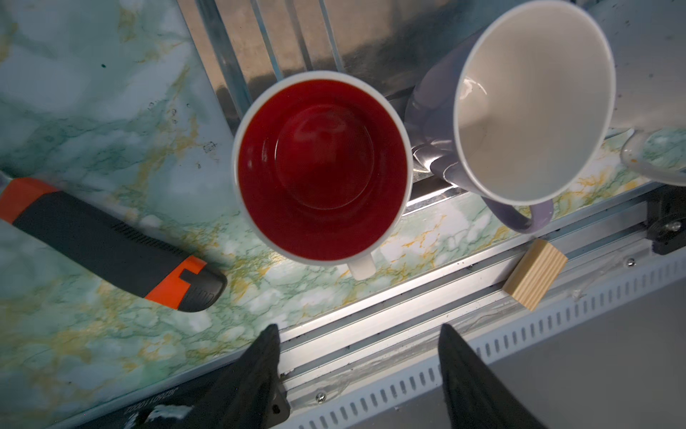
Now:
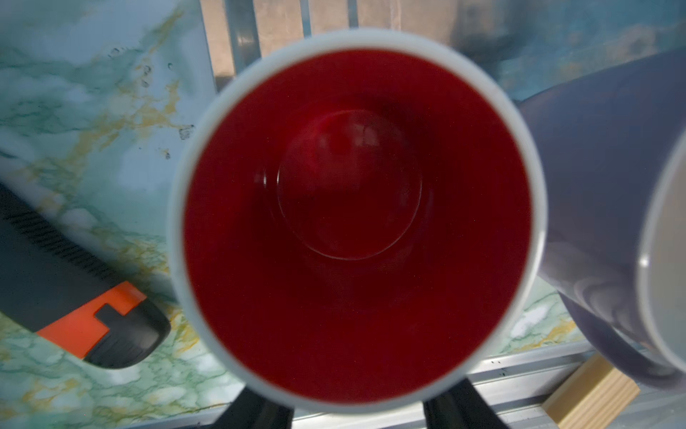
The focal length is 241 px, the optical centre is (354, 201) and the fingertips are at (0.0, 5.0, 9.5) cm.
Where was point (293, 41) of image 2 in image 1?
[265, 69]
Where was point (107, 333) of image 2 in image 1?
[190, 287]
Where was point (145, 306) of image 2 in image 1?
[208, 268]
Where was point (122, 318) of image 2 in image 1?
[196, 276]
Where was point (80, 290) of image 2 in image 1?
[167, 263]
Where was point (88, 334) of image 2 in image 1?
[177, 290]
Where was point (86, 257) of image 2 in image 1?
[163, 244]
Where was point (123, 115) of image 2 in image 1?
[164, 145]
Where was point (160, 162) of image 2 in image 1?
[195, 172]
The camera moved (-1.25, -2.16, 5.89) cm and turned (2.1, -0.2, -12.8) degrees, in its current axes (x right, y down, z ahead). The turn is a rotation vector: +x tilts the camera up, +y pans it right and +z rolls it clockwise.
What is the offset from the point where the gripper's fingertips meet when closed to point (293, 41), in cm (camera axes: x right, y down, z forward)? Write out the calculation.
Match in image 1: (265, 69)
Lens distortion: small
Corrected for the turn = (265, 69) rotated by (-2.1, 0.2, 12.8) degrees = (298, 64)
Shift in y = 64 - 41 = 23 px
Pixels from centre = 64 - 201 = -137 px
Depth = (focal length * move down - pixels from centre * move ahead) / shift = (241 * (-2.16) - (-137) * 5.89) / 23 = (-520.56 - (-806.93)) / 23 = 286.37 / 23 = 12.5 cm
Right of the camera: about -3.2 cm
Down from the camera: about -7.8 cm
From the fingertips = (right, down, depth) - fingertips = (-3.2, -7.8, 12.5) - (0.0, 5.0, 9.5) = (-3.2, -12.8, 3.0) cm
Between the fingers? no
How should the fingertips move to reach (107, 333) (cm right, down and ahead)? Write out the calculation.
Match in image 1: (190, 287)
Lens distortion: small
Corrected for the turn = (190, 287) rotated by (-2.1, 0.2, 12.8) degrees = (173, 258)
Shift in y = 258 - 333 = -75 px
Pixels from centre = 258 - 201 = 57 px
Depth = (focal length * move down - pixels from centre * move ahead) / shift = (241 * (-2.16) - 57 * 5.89) / (-75) = (-520.56 - 335.73) / (-75) = -856.29 / (-75) = 11.4 cm
Right of the camera: about -11.7 cm
Down from the camera: about 5.9 cm
From the fingertips = (right, down, depth) - fingertips = (-11.7, 5.9, 11.4) - (0.0, 5.0, 9.5) = (-11.7, 0.9, 1.9) cm
Between the fingers? no
